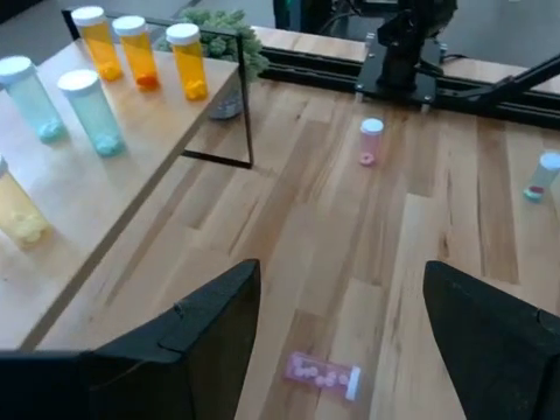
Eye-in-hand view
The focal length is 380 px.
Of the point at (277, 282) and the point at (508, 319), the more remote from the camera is the point at (277, 282).
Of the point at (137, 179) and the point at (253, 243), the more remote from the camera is the point at (253, 243).
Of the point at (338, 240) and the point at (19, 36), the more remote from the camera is the point at (19, 36).
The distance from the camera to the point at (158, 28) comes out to 456 millimetres.
